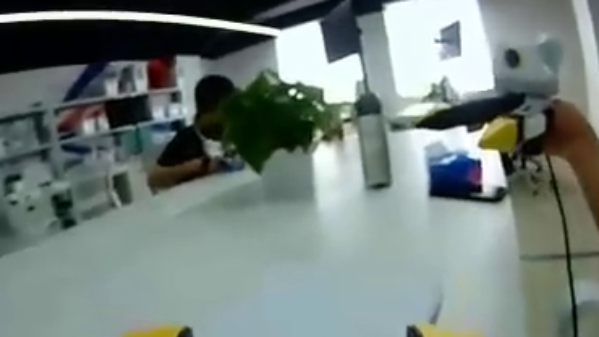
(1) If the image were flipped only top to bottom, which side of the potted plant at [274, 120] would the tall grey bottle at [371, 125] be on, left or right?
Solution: Right
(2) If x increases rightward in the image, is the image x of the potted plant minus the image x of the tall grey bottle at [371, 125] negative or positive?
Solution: Negative
